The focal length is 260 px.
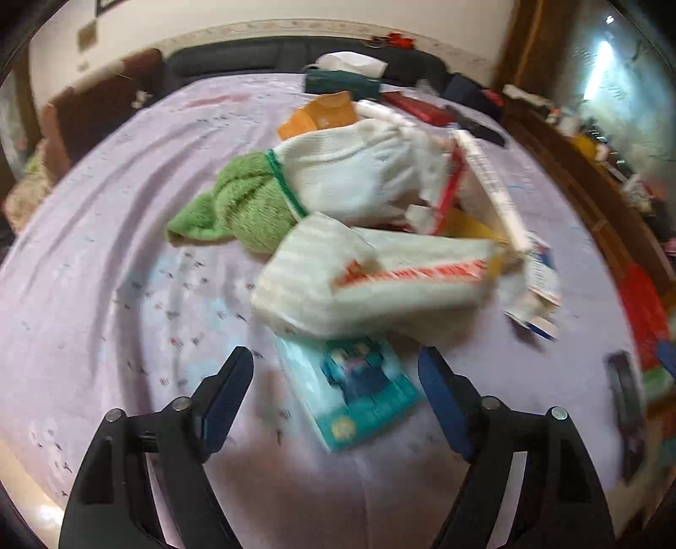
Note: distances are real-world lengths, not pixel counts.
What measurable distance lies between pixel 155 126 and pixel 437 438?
1.774 ft

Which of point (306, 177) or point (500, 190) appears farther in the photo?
point (500, 190)

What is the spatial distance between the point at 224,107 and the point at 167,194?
0.265 metres

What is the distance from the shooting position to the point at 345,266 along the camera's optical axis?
3.71 inches

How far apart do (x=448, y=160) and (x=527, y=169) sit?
426mm

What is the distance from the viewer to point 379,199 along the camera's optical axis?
12.8 centimetres

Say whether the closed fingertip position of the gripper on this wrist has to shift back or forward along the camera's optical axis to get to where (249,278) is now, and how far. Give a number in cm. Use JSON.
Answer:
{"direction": "forward", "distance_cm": 3.3}

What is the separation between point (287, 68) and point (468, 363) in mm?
1575

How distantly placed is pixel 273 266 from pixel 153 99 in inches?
73.46

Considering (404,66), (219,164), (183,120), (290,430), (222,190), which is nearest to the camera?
(290,430)

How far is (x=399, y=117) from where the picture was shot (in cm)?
33.7

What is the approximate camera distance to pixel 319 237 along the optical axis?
0.103 meters

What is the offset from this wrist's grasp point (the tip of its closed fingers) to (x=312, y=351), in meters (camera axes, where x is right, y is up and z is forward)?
(-0.011, 0.002, -0.012)

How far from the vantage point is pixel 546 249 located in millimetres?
179

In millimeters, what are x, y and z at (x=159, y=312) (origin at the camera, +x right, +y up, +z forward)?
(-114, -20, 138)

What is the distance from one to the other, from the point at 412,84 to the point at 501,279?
1.461 meters

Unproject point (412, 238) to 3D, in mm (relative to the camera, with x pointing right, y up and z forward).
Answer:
(36, 20, 118)

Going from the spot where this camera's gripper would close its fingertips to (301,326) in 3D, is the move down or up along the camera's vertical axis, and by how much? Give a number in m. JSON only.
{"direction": "up", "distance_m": 0.018}

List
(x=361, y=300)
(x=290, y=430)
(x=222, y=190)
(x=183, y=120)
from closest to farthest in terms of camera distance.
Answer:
(x=361, y=300) → (x=290, y=430) → (x=222, y=190) → (x=183, y=120)

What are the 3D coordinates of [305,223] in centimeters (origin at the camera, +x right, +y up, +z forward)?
(-1.4, 2.5, 11.0)

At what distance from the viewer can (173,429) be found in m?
0.056

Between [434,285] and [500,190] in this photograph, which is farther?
[500,190]

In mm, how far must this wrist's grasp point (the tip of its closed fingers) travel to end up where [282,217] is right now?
81

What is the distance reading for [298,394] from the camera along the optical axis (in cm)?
11.4

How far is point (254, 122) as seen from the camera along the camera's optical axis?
1.022 feet

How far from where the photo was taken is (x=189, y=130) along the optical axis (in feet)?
0.947

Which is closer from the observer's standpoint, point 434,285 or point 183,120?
point 434,285
